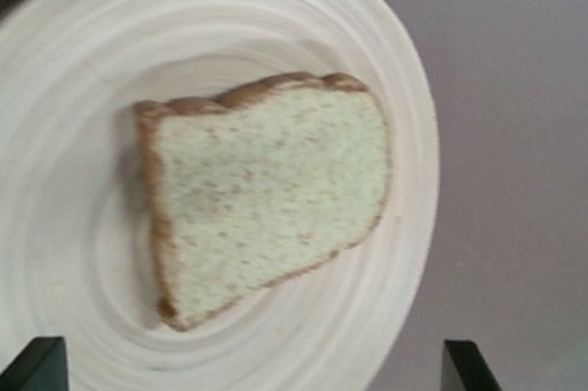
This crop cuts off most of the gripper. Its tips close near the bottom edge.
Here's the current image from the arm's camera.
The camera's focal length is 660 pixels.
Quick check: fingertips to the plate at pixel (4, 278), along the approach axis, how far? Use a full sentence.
To be level with the plate, the gripper must still advance 10.6 centimeters.
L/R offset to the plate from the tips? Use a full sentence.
The left/right displacement of the plate relative to the tool tip is 11.1 centimeters left.
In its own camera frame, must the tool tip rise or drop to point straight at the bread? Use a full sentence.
To point right at the bread, the image-frame shift for the gripper is up.
